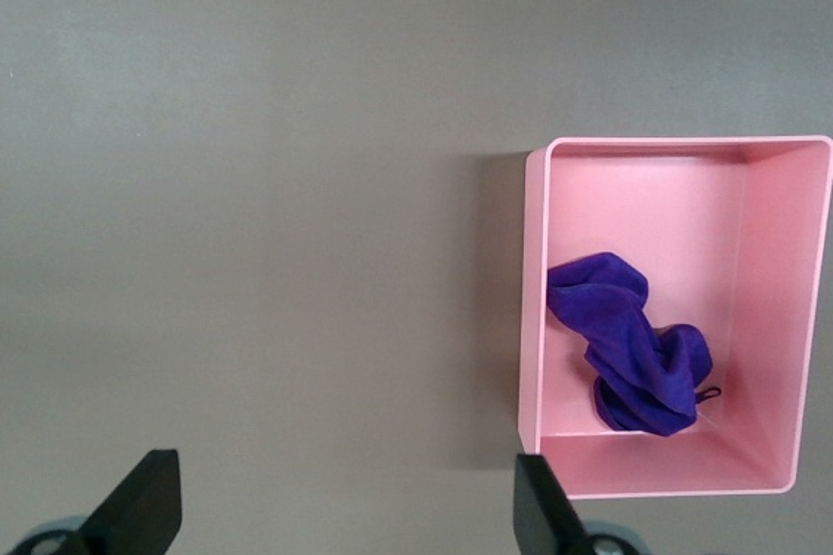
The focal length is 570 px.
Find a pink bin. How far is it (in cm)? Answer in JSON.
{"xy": [527, 301], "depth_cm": 55.2}
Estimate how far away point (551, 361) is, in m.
0.596
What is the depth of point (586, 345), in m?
0.594
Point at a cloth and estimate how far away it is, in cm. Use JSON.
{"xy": [631, 344], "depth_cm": 53.4}
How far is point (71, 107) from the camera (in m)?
0.542
